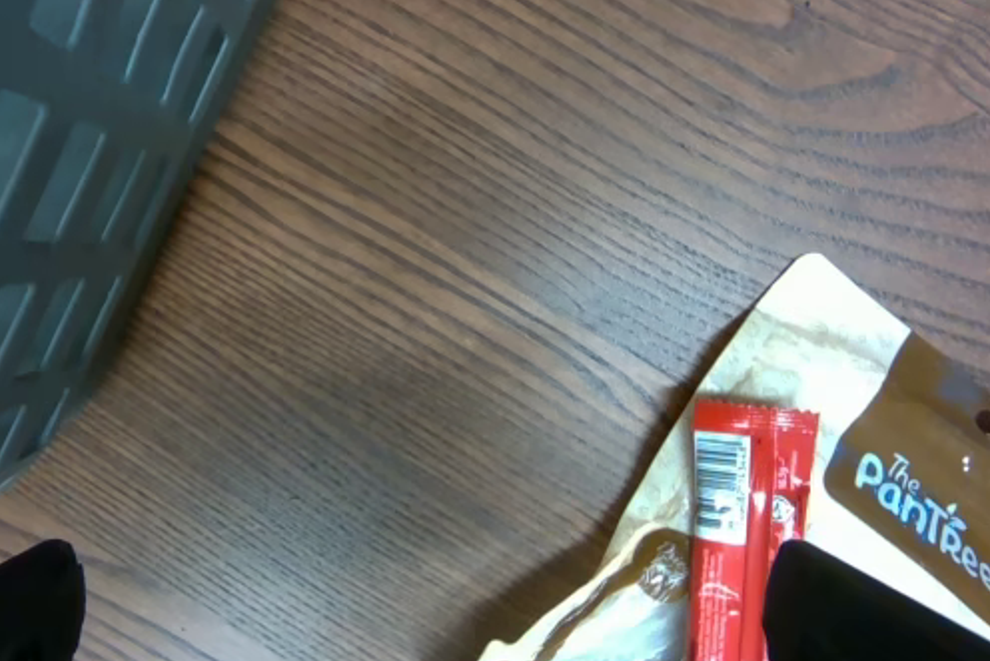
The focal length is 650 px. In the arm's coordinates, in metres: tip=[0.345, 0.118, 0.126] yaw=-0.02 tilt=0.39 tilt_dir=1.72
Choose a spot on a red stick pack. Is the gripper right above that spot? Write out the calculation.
Red stick pack: at (755, 440)
Where the gripper would land: (437, 420)
Error right in the image ≈ 0.096 m
Error up in the image ≈ 0.002 m
Image right, in the arm's axes = (cos(yaw), sin(yaw)) = (cos(-0.02), sin(-0.02)) = (1.000, -0.020)
Image up, in the arm's axes = (-sin(yaw), cos(yaw)) = (0.020, 1.000)
Move = error right × image right + error up × image up = 0.096 × (1.000, -0.020) + 0.002 × (0.020, 1.000) = (0.096, 0.000) m
New position = tip + move = (0.345, 0.118) + (0.096, 0.000) = (0.441, 0.118) m
Distance to move = √(0.096² + 0.000²) = 0.096 m
Lined up (within 0.02 m)? 0.096 ≥ 0.02, so no
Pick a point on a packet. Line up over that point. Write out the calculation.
Packet: at (927, 508)
Where the gripper would land: (437, 420)
Error right in the image ≈ 0.151 m
Error up in the image ≈ -0.019 m
Image right, in the arm's axes = (cos(yaw), sin(yaw)) = (cos(-0.02), sin(-0.02)) = (1.000, -0.020)
Image up, in the arm's axes = (-sin(yaw), cos(yaw)) = (0.020, 1.000)
Move = error right × image right + error up × image up = 0.151 × (1.000, -0.020) + (-0.019) × (0.020, 1.000) = (0.151, -0.022) m
New position = tip + move = (0.345, 0.118) + (0.151, -0.022) = (0.496, 0.096) m
Distance to move = √(0.151² + (-0.022)²) = 0.153 m
Lined up already (within 0.02 m)? 0.153 ≥ 0.02, so no
